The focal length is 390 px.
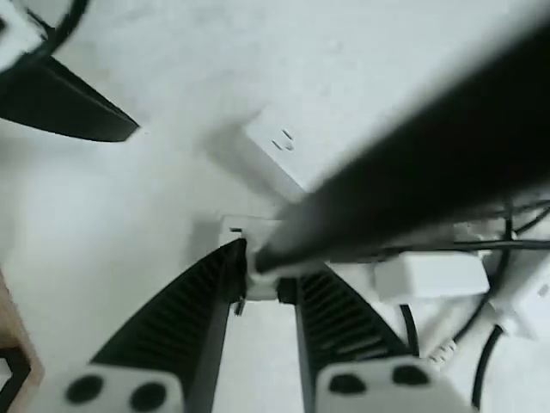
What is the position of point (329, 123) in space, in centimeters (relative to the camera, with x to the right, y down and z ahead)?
(3.9, -5.1, 25.6)

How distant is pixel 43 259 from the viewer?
205 millimetres

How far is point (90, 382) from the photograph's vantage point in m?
0.073

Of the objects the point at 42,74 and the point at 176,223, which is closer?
the point at 42,74

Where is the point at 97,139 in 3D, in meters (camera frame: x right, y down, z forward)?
(-0.076, -0.027, 0.172)

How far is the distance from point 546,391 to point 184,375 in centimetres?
21.3

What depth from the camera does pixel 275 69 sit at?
0.271 m

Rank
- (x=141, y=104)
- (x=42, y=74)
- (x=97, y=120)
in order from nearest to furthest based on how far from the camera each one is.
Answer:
1. (x=42, y=74)
2. (x=97, y=120)
3. (x=141, y=104)

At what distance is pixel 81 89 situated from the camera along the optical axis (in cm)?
15.2

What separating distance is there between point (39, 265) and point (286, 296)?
152mm

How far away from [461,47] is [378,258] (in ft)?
0.598

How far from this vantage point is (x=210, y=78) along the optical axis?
263mm

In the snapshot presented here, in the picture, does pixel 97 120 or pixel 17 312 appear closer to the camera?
pixel 97 120

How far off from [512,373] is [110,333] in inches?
8.19

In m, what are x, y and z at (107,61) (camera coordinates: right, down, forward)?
(-0.108, -0.093, 0.260)

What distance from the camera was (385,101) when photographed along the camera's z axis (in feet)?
0.869

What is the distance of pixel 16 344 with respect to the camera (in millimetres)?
184

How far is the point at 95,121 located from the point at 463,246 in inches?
7.38

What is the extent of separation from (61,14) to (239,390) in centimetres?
26.9

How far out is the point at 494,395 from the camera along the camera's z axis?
199mm

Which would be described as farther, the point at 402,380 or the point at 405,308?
the point at 405,308

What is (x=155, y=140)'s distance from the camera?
24.0 cm

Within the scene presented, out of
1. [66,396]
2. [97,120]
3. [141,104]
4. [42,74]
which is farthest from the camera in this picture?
[141,104]
